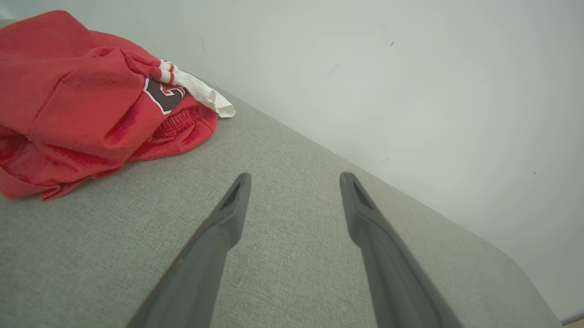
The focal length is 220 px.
What is the true 3D distance from the point at (438, 226) to the garment at (81, 105)? [metres] Roughly is fine.

0.58

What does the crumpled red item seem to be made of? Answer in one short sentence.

It seems to be made of soft fabric.

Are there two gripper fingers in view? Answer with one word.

Yes

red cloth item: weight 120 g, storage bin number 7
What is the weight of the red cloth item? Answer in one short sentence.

The red cloth item weighs 120 g.

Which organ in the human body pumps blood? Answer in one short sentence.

The heart pumps blood around the body.

Let me know the depth of the point at (235, 309). [metres] Roughly is fine.

0.18

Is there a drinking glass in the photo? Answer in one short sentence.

No, there is no drinking glass in the photo.

Let me know the depth of the garment at (81, 105). [metres] Roughly is fine.

0.16

I'm wondering how far the point at (477, 44) is from the point at (377, 182). [metres] Roughly is fine.

0.39

